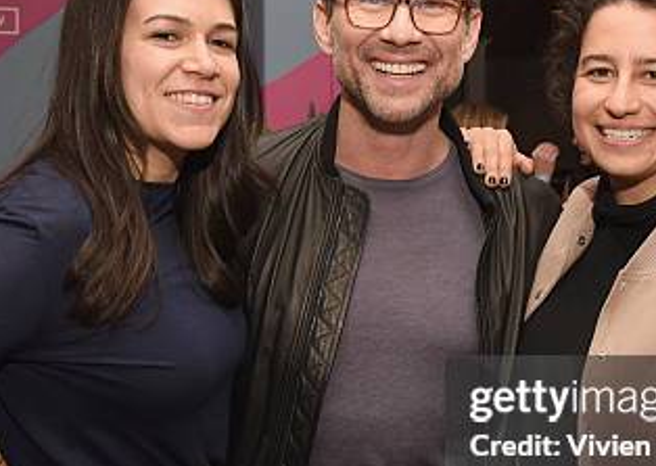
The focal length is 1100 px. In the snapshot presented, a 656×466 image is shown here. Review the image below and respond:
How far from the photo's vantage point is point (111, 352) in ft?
4.39

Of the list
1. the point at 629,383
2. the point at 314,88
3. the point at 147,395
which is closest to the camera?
the point at 147,395

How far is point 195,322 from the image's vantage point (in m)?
1.43

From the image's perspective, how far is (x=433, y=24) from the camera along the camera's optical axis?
1772mm

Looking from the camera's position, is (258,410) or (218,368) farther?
(258,410)

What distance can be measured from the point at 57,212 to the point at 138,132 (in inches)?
7.5

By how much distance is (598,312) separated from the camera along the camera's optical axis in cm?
170

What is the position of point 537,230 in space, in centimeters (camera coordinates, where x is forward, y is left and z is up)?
(187, -36, 0)

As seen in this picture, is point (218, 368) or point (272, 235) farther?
point (272, 235)

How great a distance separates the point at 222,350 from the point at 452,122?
0.68m

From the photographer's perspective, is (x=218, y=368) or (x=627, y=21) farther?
(x=627, y=21)

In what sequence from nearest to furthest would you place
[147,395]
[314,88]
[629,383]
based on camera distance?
[147,395], [629,383], [314,88]

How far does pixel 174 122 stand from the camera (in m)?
1.44

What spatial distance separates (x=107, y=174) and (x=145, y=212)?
82 millimetres

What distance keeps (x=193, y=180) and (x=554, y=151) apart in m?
4.37

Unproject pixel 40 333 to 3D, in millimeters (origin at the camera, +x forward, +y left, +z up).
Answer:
(1311, 342, -119)

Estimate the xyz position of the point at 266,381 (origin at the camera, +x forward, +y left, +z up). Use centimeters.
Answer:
(171, 10, -23)

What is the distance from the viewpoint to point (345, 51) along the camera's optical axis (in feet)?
5.92

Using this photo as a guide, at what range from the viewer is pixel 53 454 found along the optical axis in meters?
1.36

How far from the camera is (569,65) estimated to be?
1.96 meters

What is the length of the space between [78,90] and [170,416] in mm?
432

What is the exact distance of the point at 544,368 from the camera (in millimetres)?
1738

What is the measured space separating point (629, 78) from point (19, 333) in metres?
0.98
